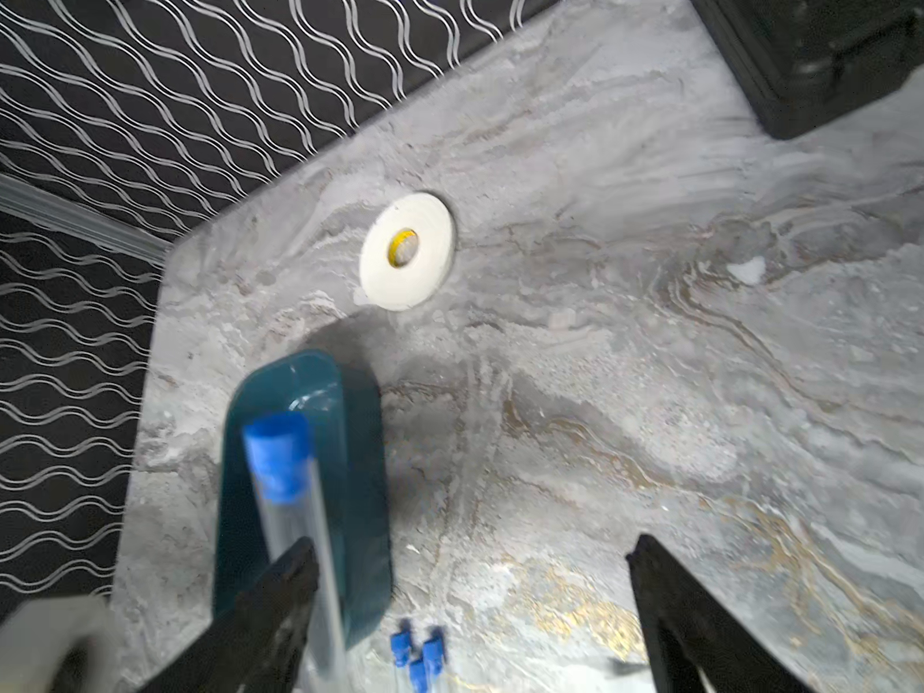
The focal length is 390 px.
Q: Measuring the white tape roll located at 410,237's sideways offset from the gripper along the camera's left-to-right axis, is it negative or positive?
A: Negative.
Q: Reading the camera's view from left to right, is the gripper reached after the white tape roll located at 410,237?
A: Yes.
